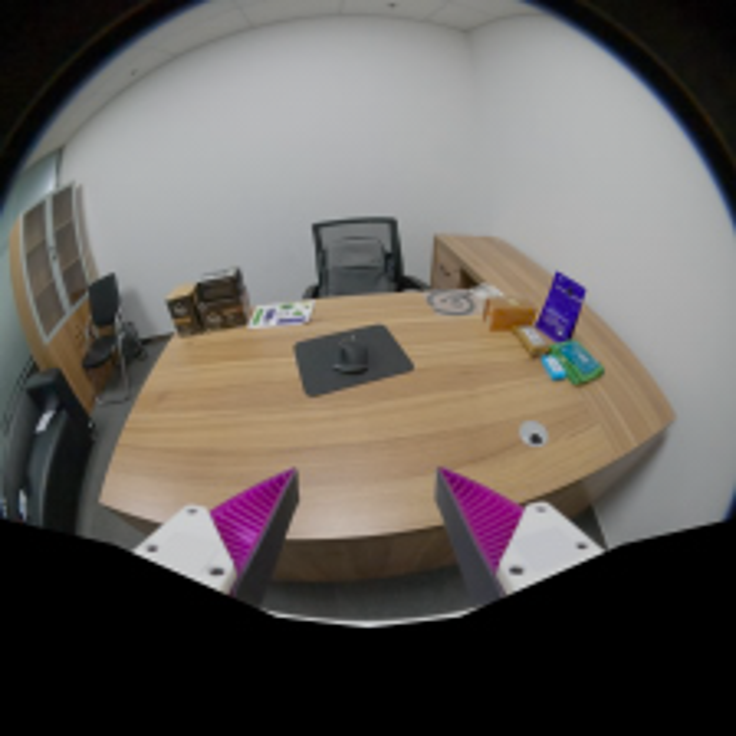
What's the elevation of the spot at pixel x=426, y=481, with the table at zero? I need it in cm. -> Approx. 0.0 cm
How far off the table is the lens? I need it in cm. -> Approx. 44.4 cm
